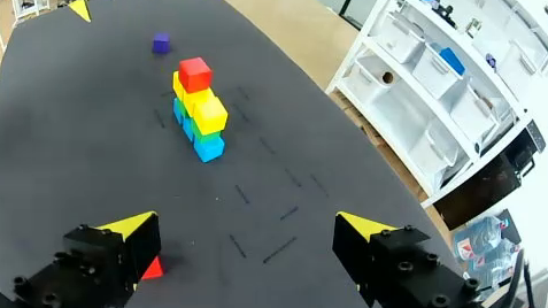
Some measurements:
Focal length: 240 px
What's the camera depth reading for the yellow cube at column 210, row 115? Don't use digits.
Twenty-eight centimetres
Work out how far the red cube at column 195, row 75 is from the camera's viewpoint. Don't use digits.
Twenty-seven centimetres
In this picture, how far from the camera is the small purple cube at column 162, row 38? Don't use digits.
Forty-four centimetres
